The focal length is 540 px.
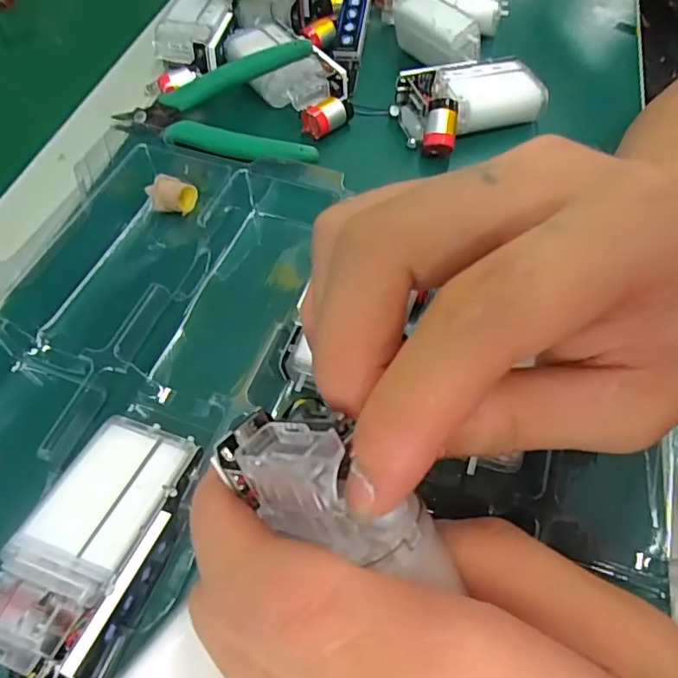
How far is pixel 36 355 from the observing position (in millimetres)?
228

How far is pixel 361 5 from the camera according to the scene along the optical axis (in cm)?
34.4

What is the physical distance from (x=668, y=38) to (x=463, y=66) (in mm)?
402

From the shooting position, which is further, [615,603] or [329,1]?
[329,1]

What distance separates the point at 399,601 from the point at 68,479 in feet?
0.452

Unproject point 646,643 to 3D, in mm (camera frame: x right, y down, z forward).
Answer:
(55, 55, 97)

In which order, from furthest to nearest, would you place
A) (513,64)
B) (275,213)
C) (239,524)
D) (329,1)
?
1. (329,1)
2. (513,64)
3. (275,213)
4. (239,524)

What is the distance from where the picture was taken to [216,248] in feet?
0.911

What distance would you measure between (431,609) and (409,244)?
6.6 centimetres

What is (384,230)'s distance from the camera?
0.351 feet

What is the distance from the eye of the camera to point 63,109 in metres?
0.614

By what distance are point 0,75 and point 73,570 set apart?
0.582 m

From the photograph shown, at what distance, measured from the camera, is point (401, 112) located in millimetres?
315

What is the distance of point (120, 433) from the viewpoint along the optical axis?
195 mm

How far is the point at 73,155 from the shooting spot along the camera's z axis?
31.0cm

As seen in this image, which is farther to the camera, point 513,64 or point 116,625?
point 513,64

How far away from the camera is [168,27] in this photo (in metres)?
0.342

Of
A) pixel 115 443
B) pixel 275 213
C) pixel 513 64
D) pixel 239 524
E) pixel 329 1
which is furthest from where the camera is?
pixel 329 1

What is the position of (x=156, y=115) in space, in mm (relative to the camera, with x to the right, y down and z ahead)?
(-108, -133, 319)

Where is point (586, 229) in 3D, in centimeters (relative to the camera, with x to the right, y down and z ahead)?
(4.6, -2.0, 9.9)

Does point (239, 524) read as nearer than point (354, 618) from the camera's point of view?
No

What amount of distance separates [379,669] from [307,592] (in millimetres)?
17
